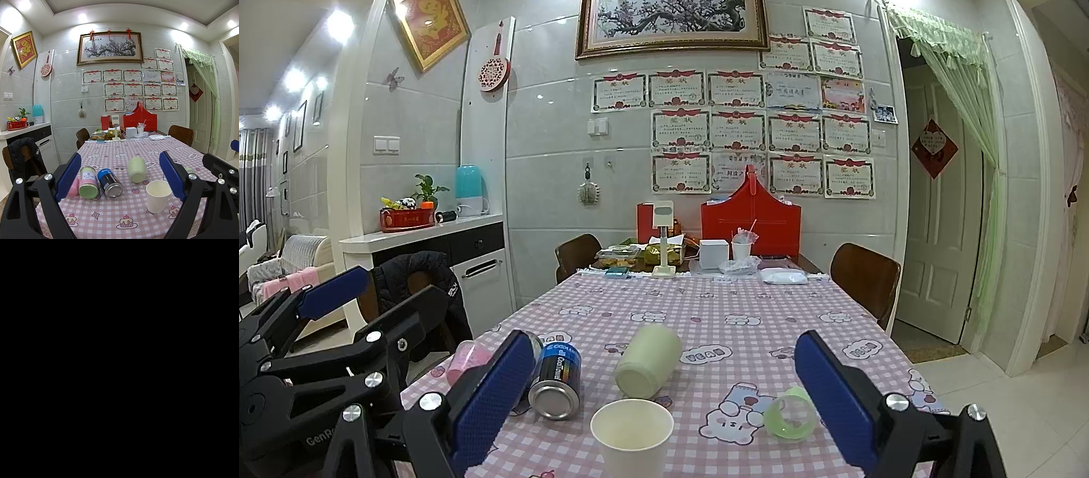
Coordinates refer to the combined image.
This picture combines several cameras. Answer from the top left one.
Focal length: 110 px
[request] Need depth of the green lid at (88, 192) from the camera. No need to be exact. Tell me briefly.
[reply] 0.3 m or so.
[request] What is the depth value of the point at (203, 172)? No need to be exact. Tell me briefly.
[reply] 0.4 m or so.
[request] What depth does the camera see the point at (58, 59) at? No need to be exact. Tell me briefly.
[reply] Around 1.4 m.
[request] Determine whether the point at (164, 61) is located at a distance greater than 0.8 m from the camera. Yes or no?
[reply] Yes.
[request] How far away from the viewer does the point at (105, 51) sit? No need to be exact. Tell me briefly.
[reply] Around 1.4 m.
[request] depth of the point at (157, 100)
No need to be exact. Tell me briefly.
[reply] That's 1.6 m.
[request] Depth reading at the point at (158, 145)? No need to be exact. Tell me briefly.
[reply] Looks like 0.8 m.
